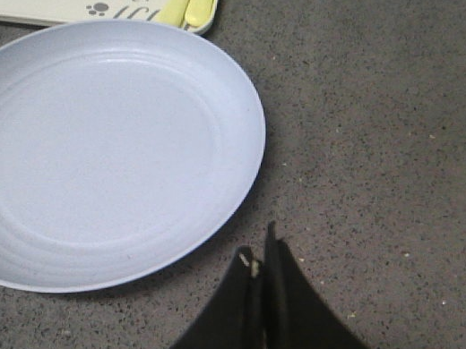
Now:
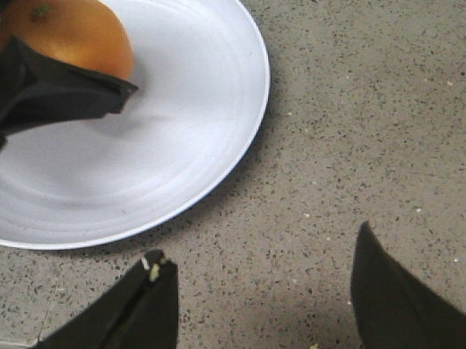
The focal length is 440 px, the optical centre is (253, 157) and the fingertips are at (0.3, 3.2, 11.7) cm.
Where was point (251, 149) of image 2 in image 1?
[249, 197]
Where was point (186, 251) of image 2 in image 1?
[187, 294]
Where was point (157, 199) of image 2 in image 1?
[160, 244]
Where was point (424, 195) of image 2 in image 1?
[411, 240]
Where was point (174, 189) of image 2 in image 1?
[175, 235]
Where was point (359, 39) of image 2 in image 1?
[347, 97]
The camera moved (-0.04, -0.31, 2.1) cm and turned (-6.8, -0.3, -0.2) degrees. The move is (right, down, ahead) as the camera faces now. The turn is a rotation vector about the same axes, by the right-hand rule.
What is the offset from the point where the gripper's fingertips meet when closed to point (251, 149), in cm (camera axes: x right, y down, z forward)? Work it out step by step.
Same point in image 1: (249, 197)
Lens distortion: small
Without the rotation = (249, 197) rotated by (6.8, 0.3, 0.2) degrees = (251, 145)
Shift in y = 145 − 149 = -4 px, too small to triangulate
Depth ≈ 28.7 cm
Right of the camera = (x − centre x) × depth / focal length = (251 − 253) × 28.7 / 440 = -0.1 cm
Down from the camera = (y − centre y) × depth / focal length = (149 − 157) × 28.7 / 440 = -0.5 cm
From the fingertips = (right, down, depth) − fingertips = (-0.1, -0.5, 28.7) − (0.3, 3.2, 11.7) = (-0.4, -3.7, 17.0) cm
Between the fingers? no
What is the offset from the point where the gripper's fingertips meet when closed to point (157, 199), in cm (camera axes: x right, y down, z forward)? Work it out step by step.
Same point in image 1: (160, 244)
Lens distortion: small
Without the rotation = (160, 244) rotated by (6.8, 0.3, 0.2) degrees = (164, 190)
Shift in y = 190 − 199 = -9 px, too small to triangulate
Depth ≈ 25.6 cm
Right of the camera = (x − centre x) × depth / focal length = (157 − 253) × 25.6 / 440 = -5.6 cm
Down from the camera = (y − centre y) × depth / focal length = (199 − 157) × 25.6 / 440 = 2.4 cm
From the fingertips = (right, down, depth) − fingertips = (-5.6, 2.4, 25.6) − (0.3, 3.2, 11.7) = (-5.9, -0.8, 13.9) cm
Between the fingers? no
